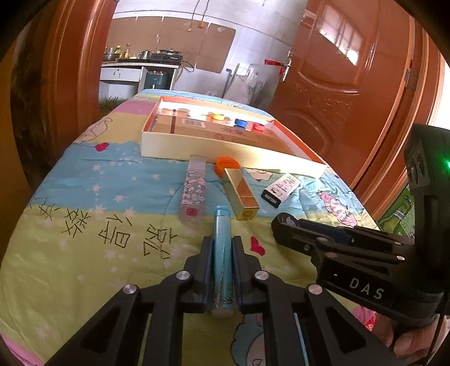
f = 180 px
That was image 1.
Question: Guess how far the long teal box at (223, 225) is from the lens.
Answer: 12.2 centimetres.

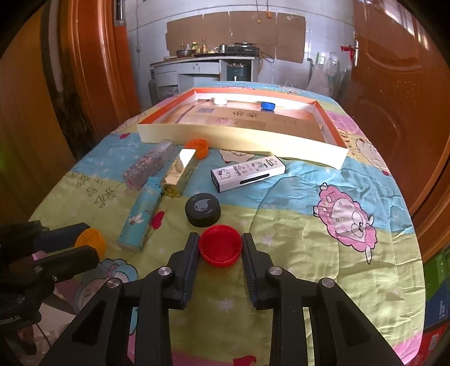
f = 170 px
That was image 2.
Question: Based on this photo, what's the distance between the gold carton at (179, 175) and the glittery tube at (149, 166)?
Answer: 4.7 centimetres.

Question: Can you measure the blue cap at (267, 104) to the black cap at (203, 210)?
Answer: 27.7 centimetres.

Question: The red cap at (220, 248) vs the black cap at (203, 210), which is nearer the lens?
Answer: The red cap.

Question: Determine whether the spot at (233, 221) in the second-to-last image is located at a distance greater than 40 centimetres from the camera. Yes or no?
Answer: No.

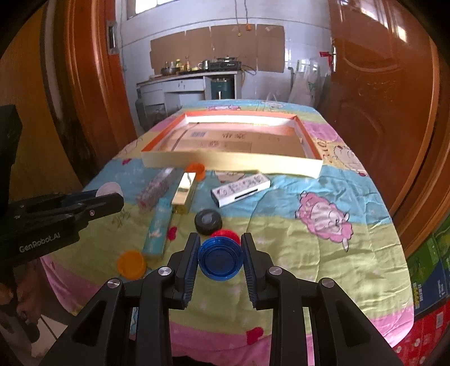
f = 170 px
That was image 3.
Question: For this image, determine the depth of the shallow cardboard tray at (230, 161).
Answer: 25.5 centimetres.

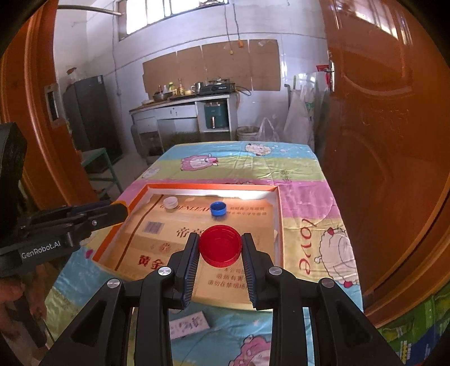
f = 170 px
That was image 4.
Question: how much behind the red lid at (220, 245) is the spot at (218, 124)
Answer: 160.3 centimetres.

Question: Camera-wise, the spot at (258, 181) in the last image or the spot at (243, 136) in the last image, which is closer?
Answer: The spot at (258, 181) in the last image.

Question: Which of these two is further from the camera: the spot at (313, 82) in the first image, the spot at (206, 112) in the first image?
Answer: The spot at (313, 82) in the first image.

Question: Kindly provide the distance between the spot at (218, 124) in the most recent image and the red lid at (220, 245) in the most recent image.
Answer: 177.0 centimetres.

